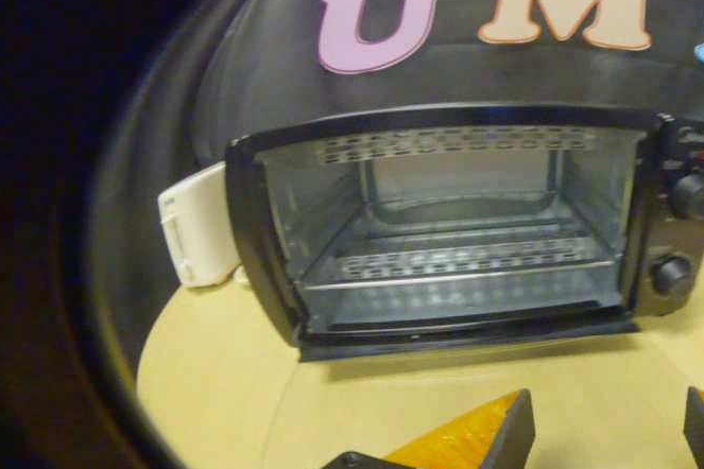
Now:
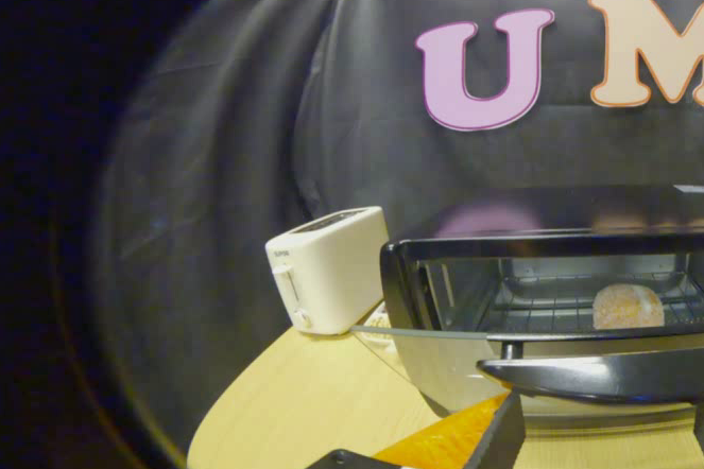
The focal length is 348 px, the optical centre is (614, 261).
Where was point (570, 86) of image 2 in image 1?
[461, 26]
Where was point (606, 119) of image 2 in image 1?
[493, 56]
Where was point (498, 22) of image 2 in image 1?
out of view
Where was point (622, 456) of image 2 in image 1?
[480, 381]
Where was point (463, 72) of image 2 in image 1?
[359, 19]
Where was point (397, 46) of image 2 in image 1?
[307, 3]
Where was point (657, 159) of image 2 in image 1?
[539, 96]
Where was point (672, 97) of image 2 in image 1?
[562, 34]
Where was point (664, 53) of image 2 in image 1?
out of view
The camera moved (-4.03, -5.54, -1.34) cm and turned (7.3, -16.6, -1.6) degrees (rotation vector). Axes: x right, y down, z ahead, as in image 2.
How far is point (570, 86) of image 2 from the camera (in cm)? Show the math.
Same point in image 1: (461, 26)
Lens distortion: too large to triangulate
Depth by eye ≈ 58.7 cm
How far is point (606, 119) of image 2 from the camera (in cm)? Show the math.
Same point in image 1: (493, 56)
Lens distortion: too large to triangulate
Depth by eye ≈ 62.0 cm
